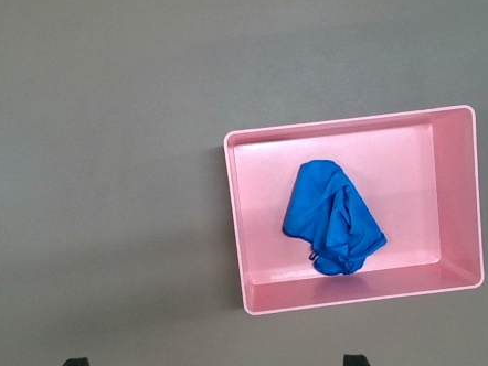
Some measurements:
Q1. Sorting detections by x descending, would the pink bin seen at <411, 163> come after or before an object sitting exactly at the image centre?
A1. before

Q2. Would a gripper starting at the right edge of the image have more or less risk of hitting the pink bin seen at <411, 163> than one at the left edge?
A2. more

